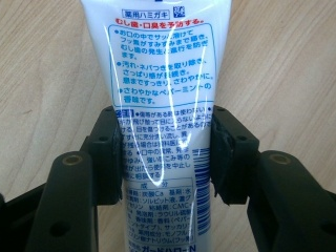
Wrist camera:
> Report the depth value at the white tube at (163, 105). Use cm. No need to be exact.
9 cm
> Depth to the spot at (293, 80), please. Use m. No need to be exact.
0.14 m
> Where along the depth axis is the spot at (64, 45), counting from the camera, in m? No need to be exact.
0.13 m
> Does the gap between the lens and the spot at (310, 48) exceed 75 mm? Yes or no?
yes
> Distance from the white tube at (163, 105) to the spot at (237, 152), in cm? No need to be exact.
3 cm
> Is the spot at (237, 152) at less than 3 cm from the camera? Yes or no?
no
